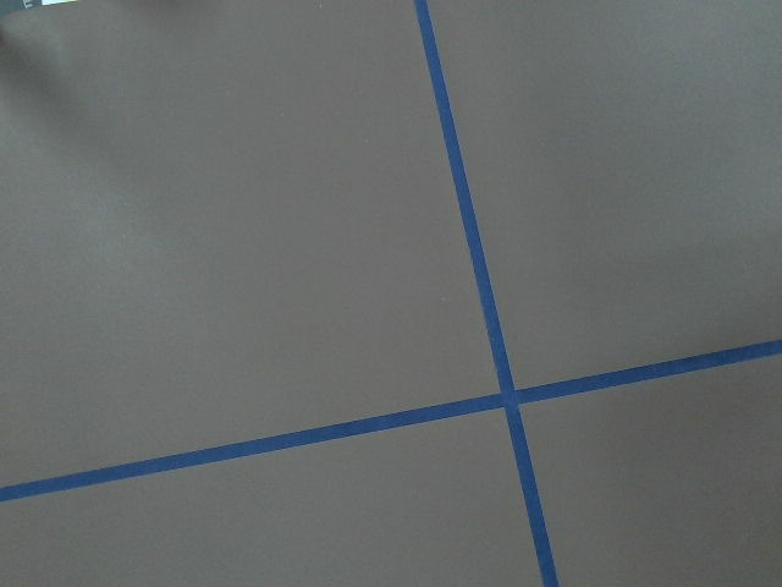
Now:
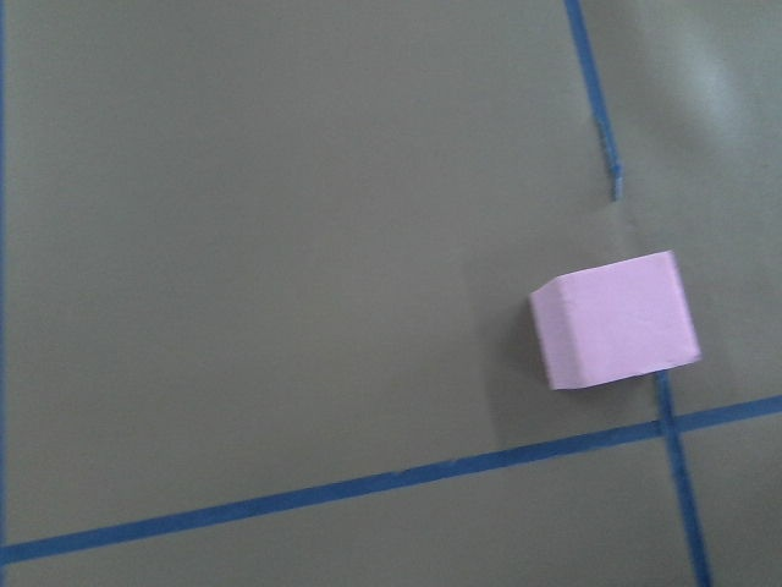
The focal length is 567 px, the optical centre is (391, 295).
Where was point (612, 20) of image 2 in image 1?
out of view
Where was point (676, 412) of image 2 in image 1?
out of view
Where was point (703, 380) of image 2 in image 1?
out of view
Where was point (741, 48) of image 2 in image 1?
out of view
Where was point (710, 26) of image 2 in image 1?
out of view
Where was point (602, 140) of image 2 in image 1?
out of view
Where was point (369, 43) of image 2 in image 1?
out of view
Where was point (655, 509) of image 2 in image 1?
out of view
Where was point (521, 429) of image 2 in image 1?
out of view
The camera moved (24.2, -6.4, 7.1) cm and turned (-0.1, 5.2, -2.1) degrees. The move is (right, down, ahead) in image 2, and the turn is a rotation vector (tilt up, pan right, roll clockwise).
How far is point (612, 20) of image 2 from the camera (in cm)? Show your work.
Same point in image 1: out of view, so can't triangulate
Depth by eye ≈ 40.5 cm
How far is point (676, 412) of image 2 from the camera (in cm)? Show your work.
Same point in image 1: out of view, so can't triangulate
Depth by eye ≈ 35.6 cm
